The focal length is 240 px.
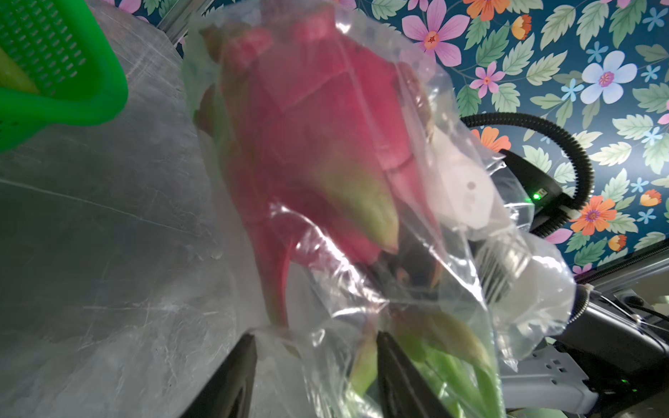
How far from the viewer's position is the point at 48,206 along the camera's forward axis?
0.191 meters

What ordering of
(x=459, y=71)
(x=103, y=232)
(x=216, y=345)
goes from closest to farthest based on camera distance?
1. (x=103, y=232)
2. (x=216, y=345)
3. (x=459, y=71)

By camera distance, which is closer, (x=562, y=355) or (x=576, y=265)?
(x=562, y=355)

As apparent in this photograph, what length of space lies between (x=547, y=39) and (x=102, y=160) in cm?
77.9

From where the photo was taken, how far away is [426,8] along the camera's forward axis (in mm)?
510

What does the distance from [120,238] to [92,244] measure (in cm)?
2.4

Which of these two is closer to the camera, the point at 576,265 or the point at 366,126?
the point at 366,126

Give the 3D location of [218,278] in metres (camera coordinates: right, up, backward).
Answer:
(-0.157, -0.087, -0.314)

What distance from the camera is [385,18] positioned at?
1.710 ft

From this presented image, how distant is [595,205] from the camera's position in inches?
23.61

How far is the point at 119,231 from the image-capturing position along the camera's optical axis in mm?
231

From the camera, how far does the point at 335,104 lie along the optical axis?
9.4cm

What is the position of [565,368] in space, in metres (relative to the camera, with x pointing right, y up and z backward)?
(0.288, -0.186, -0.319)

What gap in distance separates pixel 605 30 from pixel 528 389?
2.056 ft

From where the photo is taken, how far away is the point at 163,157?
33.2 centimetres

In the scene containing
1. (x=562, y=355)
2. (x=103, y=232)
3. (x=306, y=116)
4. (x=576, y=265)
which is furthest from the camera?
(x=576, y=265)

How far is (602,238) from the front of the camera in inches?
24.51

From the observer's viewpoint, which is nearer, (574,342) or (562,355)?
(574,342)

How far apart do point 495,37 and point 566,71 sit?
0.523 ft

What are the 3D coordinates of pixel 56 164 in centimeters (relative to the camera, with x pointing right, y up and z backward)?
(-26.3, 3.9, -21.0)

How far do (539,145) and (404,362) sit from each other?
0.686 meters

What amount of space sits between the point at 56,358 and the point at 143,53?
1.508 ft

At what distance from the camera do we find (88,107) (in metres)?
0.175
